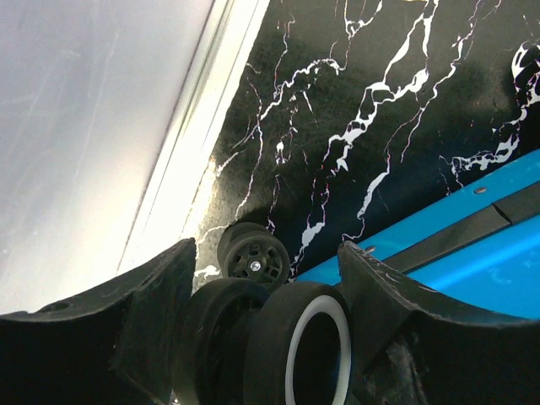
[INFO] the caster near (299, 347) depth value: 97 mm
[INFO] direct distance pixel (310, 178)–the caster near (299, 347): 210 mm
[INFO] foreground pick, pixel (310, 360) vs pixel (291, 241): pixel (310, 360)
